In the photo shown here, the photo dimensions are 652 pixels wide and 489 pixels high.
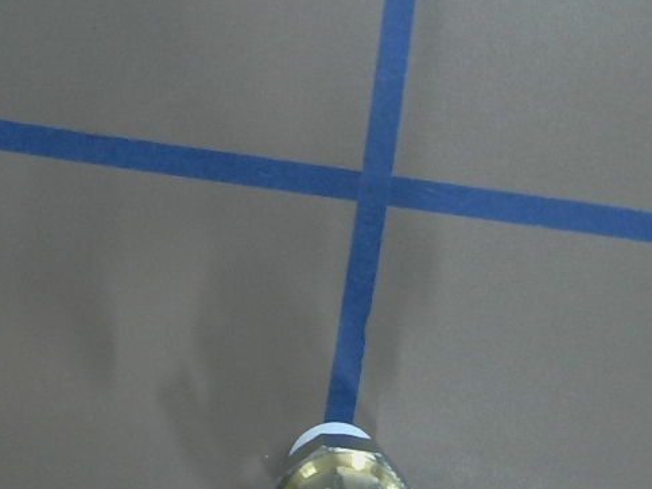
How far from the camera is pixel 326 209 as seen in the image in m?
0.208

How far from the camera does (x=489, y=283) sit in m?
0.212

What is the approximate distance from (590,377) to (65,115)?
0.196m

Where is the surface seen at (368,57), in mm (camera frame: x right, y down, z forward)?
(14, -61, 205)

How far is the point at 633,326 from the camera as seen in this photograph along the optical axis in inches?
8.44

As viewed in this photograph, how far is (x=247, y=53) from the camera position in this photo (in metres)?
0.203

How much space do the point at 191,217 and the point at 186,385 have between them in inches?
2.27

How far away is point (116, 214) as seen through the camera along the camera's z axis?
206 mm

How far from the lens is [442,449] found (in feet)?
0.707

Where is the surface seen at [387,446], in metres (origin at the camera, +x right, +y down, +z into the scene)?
(0.021, 0.069, 0.215)

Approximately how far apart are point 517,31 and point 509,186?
0.050 meters

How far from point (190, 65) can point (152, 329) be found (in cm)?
8.9

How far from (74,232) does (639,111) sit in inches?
7.46

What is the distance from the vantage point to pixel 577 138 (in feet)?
0.685

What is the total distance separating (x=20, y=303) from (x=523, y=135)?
17.7cm

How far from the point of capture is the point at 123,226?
206 millimetres

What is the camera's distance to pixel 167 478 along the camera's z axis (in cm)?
21.3

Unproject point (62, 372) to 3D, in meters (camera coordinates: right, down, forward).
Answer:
(-0.090, 0.044, 0.209)
